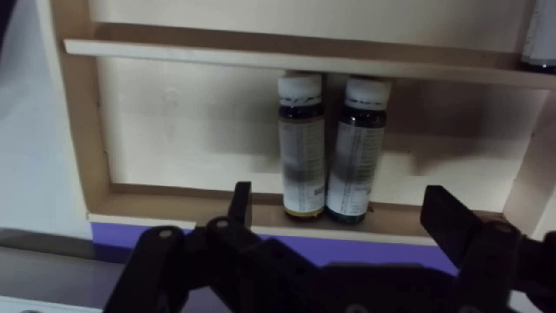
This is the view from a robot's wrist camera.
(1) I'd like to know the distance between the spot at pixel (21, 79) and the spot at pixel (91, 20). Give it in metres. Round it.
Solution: 0.05
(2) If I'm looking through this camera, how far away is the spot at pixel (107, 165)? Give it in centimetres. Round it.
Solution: 19
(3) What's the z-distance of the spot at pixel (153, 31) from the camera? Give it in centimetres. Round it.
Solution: 16
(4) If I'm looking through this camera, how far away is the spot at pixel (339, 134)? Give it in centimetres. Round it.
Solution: 17
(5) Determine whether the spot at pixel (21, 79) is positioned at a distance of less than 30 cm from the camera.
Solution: Yes.
